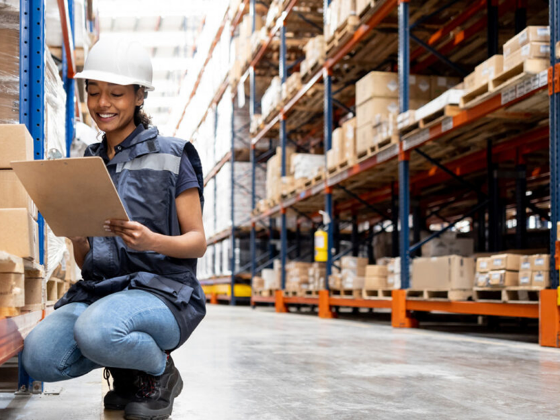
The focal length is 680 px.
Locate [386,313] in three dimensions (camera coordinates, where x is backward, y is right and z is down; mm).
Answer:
(-13340, 2085, 2022)

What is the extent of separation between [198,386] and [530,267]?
3.47m

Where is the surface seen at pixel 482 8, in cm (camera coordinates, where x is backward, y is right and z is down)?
(-825, 243, -243)

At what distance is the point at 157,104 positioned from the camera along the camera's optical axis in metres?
33.2

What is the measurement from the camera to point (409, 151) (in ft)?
26.2

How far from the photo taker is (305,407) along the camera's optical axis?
282cm

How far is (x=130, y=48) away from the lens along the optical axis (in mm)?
2438

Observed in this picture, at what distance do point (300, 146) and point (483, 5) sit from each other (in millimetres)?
6793

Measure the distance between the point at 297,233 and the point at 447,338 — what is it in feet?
31.1

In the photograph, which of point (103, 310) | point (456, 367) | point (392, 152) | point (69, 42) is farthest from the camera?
point (392, 152)

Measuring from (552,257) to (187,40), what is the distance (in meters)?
22.4

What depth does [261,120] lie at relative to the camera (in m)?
14.2

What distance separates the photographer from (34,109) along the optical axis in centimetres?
287

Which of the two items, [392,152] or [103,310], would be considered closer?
[103,310]

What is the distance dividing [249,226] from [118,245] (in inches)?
535

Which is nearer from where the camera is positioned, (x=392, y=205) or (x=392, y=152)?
(x=392, y=152)

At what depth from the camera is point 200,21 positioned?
24617mm

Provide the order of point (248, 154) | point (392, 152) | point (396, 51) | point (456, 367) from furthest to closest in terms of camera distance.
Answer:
point (248, 154)
point (396, 51)
point (392, 152)
point (456, 367)

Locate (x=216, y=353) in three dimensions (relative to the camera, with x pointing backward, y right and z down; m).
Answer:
(-4.96, -0.46, 1.05)

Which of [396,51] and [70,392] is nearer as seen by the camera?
[70,392]

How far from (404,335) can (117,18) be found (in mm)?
22606

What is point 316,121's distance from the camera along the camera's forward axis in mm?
14325

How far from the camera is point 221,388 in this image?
3304 mm
